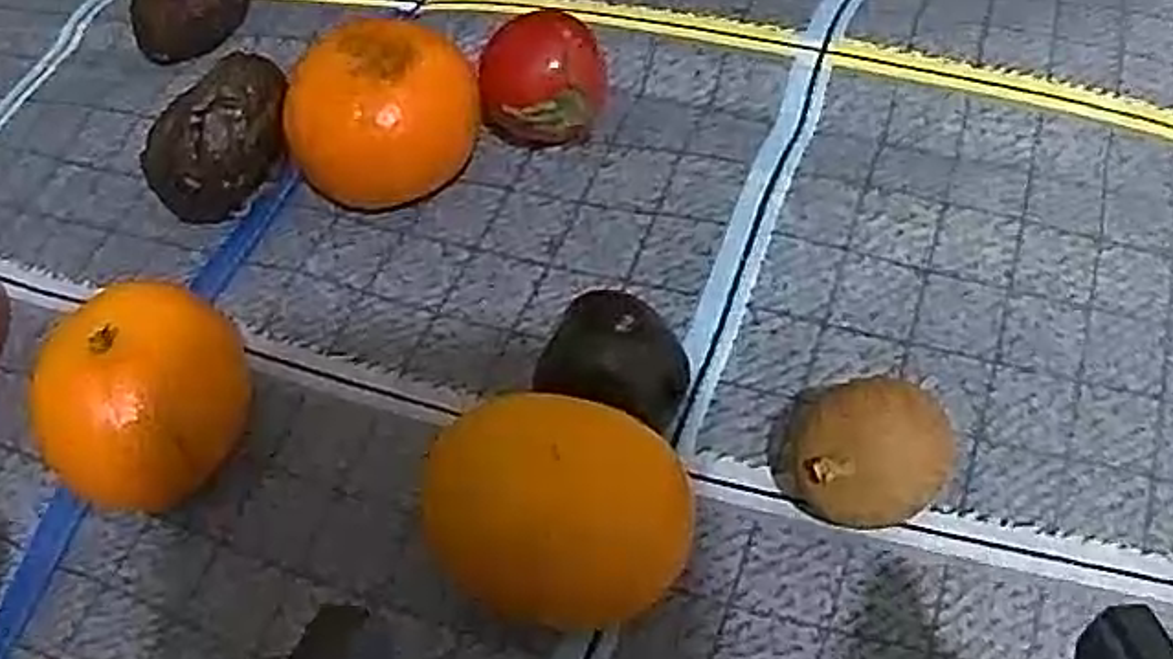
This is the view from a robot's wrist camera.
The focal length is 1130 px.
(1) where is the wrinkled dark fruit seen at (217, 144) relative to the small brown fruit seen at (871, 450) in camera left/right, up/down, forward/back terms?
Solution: left 0.126 m; up 0.056 m; forward 0.038 m
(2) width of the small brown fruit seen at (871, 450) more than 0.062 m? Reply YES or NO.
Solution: NO
